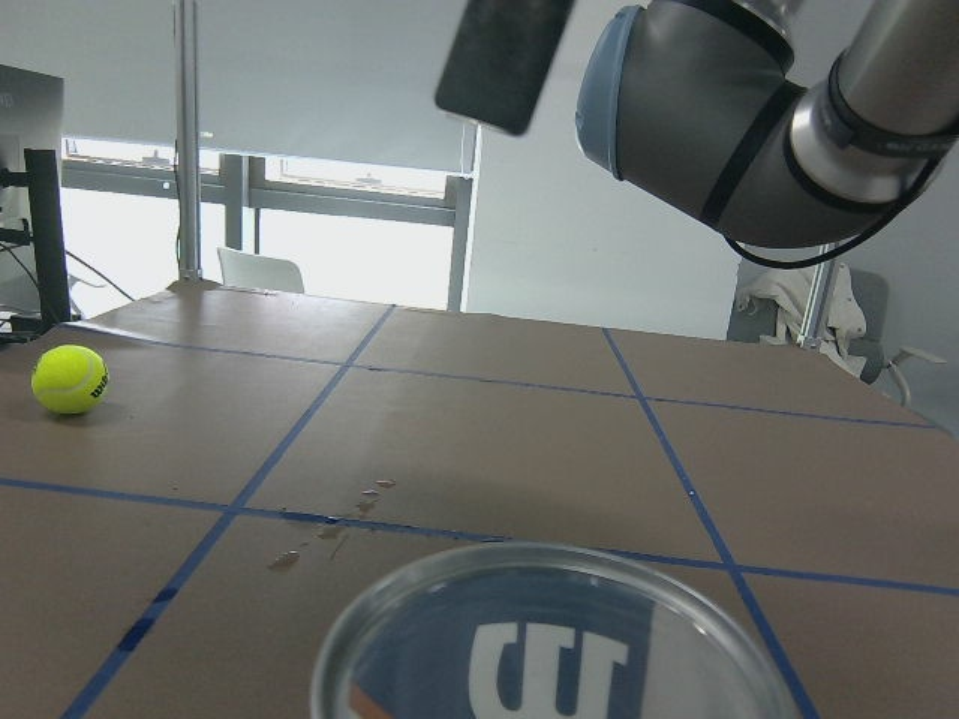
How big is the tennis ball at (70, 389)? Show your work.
True size: about 6.8 cm
Opposite edges: (70, 345), (70, 414)
Size in pixels = 414 - 345 = 69 px
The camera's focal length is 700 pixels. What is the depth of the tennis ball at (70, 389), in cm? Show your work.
Depth = focal length * true size / size in pixels = 700 * 6.8 / 69 = 69.0 cm
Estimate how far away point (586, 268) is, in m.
2.45
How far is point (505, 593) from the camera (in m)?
0.49
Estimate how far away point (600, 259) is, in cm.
243.9
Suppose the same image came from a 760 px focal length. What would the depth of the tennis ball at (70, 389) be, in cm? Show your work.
Depth = focal length * true size / size in pixels = 760 * 6.8 / 69 = 74.9 cm
